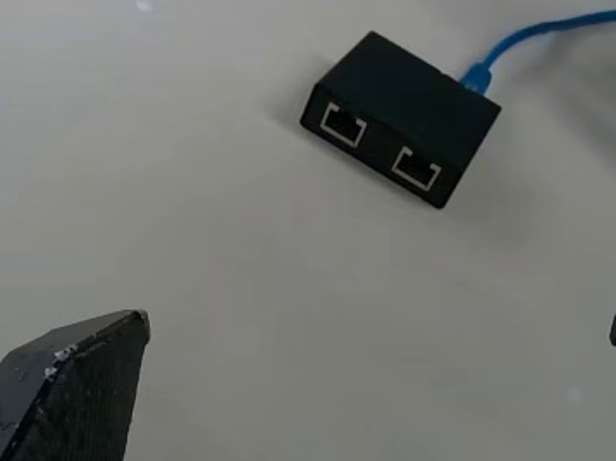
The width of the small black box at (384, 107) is 0.050 metres.
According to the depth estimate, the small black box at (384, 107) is 0.204 metres from the camera.
